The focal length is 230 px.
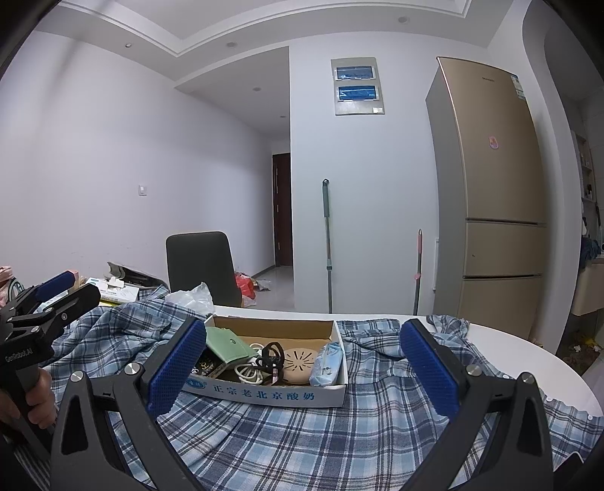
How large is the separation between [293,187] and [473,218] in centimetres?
109.7

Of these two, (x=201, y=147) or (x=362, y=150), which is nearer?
(x=362, y=150)

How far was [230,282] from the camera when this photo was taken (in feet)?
4.11

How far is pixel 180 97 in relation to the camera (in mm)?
1804

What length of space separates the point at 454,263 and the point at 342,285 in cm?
73.2

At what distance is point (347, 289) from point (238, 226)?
2.19 meters

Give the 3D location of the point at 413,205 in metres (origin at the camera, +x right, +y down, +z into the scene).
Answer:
(0.695, -0.288, 1.292)

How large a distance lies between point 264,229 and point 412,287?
10.070 ft

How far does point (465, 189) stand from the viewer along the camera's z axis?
78.4 cm

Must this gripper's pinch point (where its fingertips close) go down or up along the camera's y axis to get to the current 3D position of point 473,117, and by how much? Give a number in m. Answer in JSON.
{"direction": "up", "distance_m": 0.640}

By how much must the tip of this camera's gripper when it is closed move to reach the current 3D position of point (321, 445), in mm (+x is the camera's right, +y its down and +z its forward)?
(20, 166, 50)

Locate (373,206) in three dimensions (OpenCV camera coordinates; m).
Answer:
(0.449, -0.281, 1.368)

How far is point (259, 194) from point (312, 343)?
3.67m

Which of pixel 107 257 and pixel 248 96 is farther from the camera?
pixel 248 96

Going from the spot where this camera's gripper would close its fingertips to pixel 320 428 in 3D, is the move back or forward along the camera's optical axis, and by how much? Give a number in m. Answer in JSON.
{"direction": "forward", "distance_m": 0.077}

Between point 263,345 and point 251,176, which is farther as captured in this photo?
point 251,176

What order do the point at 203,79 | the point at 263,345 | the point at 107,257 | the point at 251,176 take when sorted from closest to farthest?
the point at 263,345, the point at 107,257, the point at 203,79, the point at 251,176

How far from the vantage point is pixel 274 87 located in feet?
6.93

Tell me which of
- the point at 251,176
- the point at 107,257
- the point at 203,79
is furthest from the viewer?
the point at 251,176

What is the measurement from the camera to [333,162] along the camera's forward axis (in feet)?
4.60

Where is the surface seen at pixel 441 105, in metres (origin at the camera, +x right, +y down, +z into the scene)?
(0.731, -0.762, 0.864)

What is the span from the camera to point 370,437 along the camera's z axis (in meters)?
0.18

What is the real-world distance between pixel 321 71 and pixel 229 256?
1.44 m

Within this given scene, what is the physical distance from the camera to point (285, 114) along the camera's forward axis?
293.1 centimetres

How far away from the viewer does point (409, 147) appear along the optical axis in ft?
4.07

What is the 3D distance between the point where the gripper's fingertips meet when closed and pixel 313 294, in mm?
1444

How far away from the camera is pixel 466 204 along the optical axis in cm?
79.0
